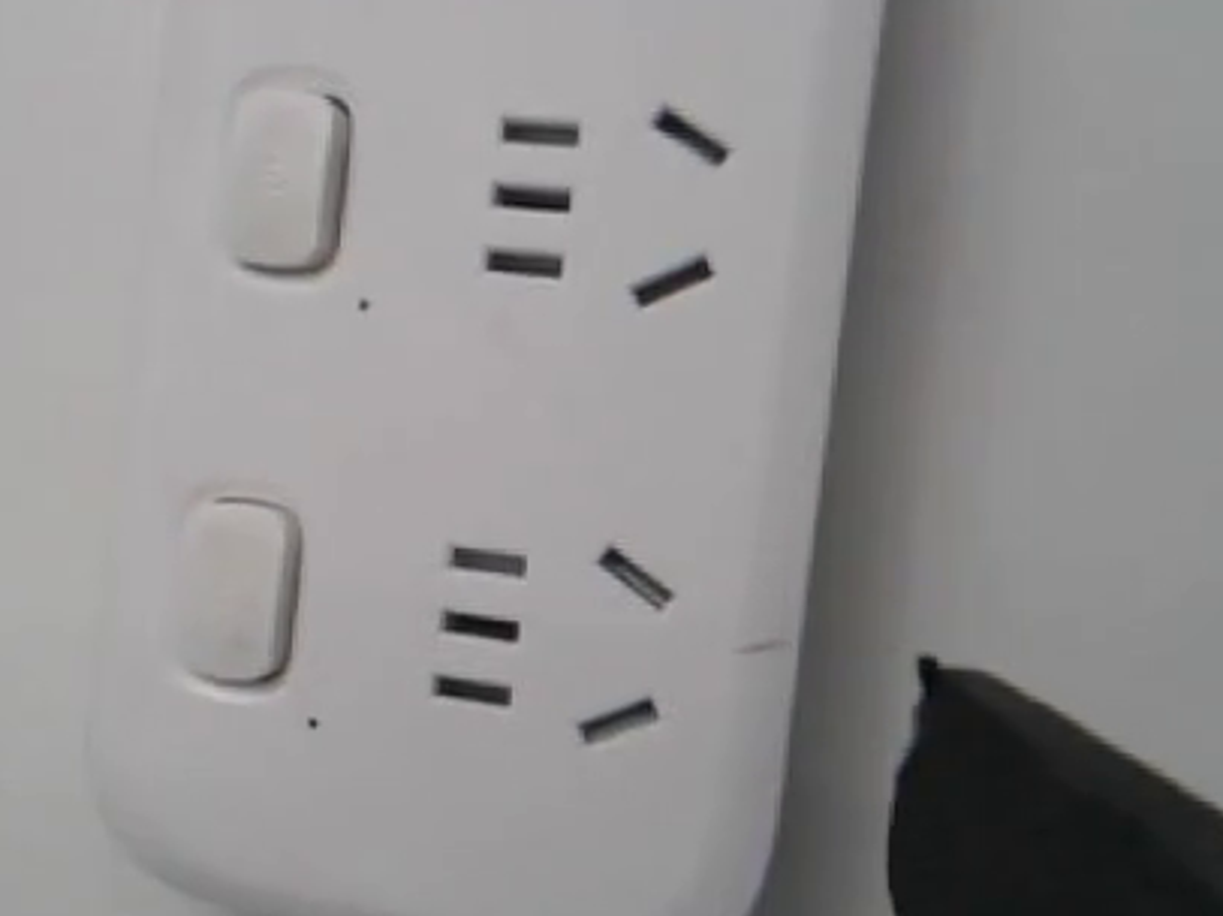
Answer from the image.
Q1. Pick the item nearer the photo's left edge: the power strip or the switch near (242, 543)?
A1. The switch.

Q2. Would the test x < width / 2 evaluate to true for the switch?
A2. Yes.

